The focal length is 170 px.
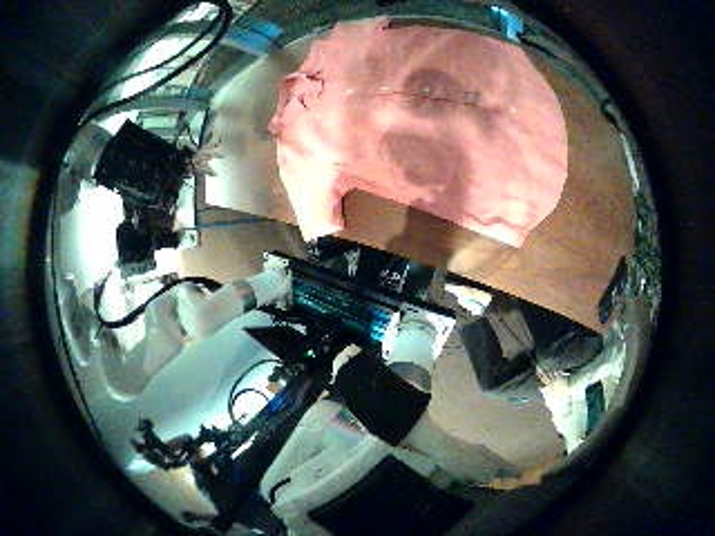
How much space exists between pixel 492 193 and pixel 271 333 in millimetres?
652

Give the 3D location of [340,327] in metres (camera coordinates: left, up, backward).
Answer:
(0.031, -0.189, -0.481)

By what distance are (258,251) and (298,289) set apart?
1456mm

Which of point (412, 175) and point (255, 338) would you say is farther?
point (255, 338)

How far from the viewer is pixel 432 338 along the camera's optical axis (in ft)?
1.110

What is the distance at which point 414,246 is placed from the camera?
0.288 m

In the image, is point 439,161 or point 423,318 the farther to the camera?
point 423,318

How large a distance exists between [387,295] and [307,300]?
0.259 m

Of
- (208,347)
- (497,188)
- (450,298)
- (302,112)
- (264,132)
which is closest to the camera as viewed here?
(497,188)

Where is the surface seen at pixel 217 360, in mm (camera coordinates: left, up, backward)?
(563, -411, -525)

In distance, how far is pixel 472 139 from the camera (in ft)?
0.638

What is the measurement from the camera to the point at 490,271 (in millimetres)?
236

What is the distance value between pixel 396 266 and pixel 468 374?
1259 millimetres

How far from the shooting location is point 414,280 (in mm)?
734

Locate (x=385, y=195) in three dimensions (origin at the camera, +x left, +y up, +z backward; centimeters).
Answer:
(-6.2, 12.3, -28.7)

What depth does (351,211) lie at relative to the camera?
0.323 m

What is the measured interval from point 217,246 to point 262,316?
2.392 metres

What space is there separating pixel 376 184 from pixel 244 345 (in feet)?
2.574

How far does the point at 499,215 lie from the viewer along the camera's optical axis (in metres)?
0.208

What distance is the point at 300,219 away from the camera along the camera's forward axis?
1.257ft

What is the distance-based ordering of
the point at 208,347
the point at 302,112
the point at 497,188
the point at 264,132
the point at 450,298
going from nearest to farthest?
the point at 497,188, the point at 302,112, the point at 264,132, the point at 208,347, the point at 450,298

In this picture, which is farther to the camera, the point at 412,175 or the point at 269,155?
the point at 269,155

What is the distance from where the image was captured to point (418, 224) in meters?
0.274
